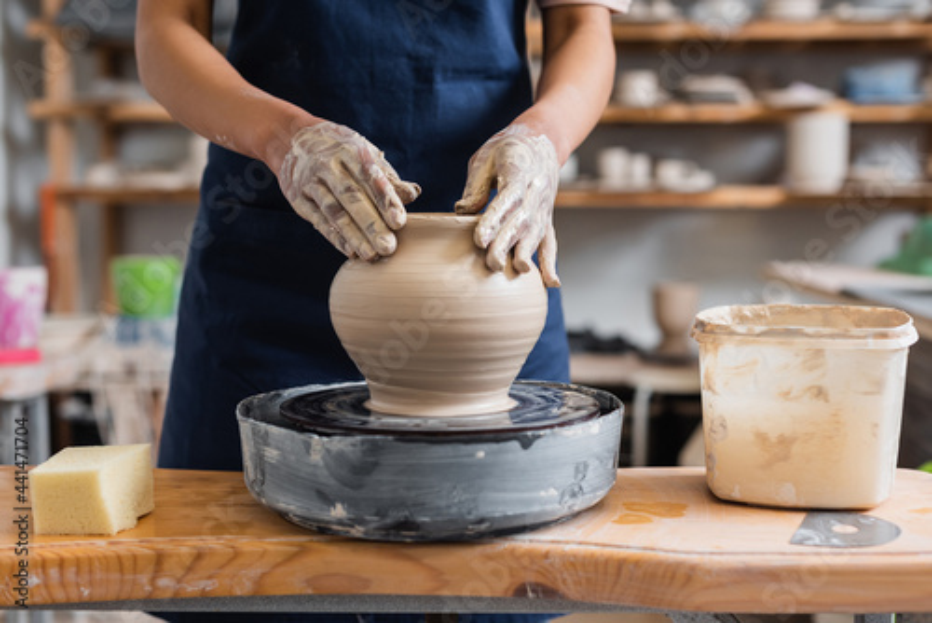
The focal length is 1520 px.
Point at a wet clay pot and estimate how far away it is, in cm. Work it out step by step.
Location: (437, 321)
Opposite edges: (332, 284), (526, 355)
Span in pixels = sqrt((526 - 332)^2 + (355 - 284)^2) = 207 px
Physical span ≈ 18.5 cm
Distance = focal length * physical span / span in pixels = 1520 * 18.5 / 207 = 135.8 cm
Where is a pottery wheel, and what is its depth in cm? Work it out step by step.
Location: (427, 461)
Opposite edges: (245, 465), (614, 461)
Span in pixels = sqrt((614 - 245)^2 + (465 - 461)^2) = 369 px
Physical span ≈ 30.8 cm
Distance = focal length * physical span / span in pixels = 1520 * 30.8 / 369 = 126.9 cm
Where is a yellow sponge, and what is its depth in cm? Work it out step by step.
Location: (92, 489)
Opposite edges: (32, 504), (151, 474)
Span in pixels = sqrt((151 - 32)^2 + (504 - 474)^2) = 123 px
Physical span ≈ 10.6 cm
Distance = focal length * physical span / span in pixels = 1520 * 10.6 / 123 = 131.0 cm
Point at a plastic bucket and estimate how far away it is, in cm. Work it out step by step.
Location: (802, 401)
Opposite edges: (703, 403), (901, 401)
Span in pixels = sqrt((901 - 703)^2 + (403 - 401)^2) = 198 px
Physical span ≈ 17.6 cm
Distance = focal length * physical span / span in pixels = 1520 * 17.6 / 198 = 135.1 cm
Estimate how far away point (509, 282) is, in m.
1.375
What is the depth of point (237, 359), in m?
1.710
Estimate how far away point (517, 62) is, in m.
1.810
